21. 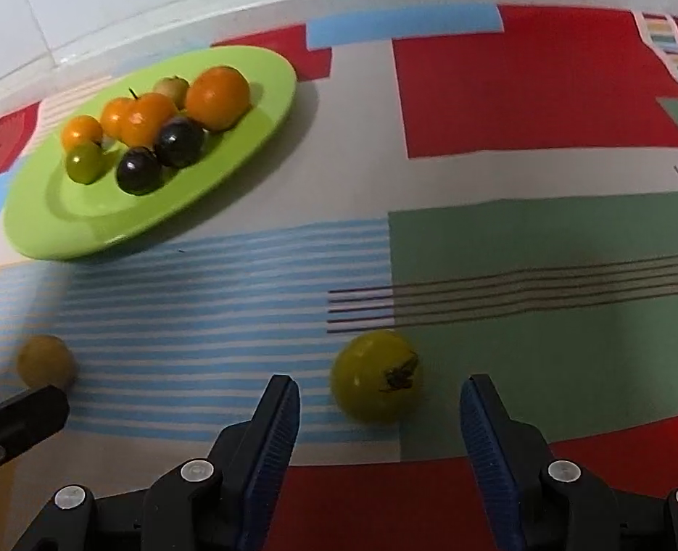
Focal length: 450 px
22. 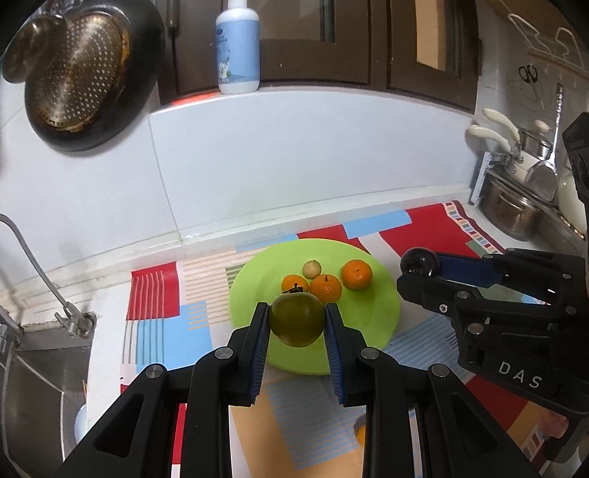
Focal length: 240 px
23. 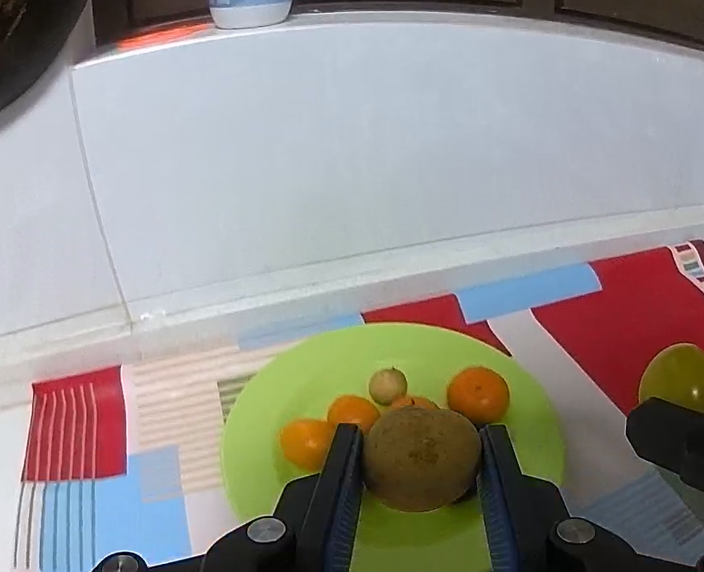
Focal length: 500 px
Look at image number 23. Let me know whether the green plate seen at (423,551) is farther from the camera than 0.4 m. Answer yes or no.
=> No
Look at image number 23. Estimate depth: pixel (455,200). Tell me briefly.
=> It's about 0.408 m away.
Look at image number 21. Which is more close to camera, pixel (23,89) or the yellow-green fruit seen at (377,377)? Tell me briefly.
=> The yellow-green fruit seen at (377,377).
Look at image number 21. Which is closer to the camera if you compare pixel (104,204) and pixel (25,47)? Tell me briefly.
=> Should be pixel (104,204).
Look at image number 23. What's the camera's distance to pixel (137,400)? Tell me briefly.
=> Approximately 0.350 m.
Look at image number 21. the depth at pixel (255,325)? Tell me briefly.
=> Somewhere near 0.174 m.
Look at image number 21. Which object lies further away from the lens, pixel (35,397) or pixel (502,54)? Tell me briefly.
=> I think pixel (502,54).
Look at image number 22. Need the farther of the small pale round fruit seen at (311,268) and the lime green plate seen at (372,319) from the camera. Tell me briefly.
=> That's the small pale round fruit.
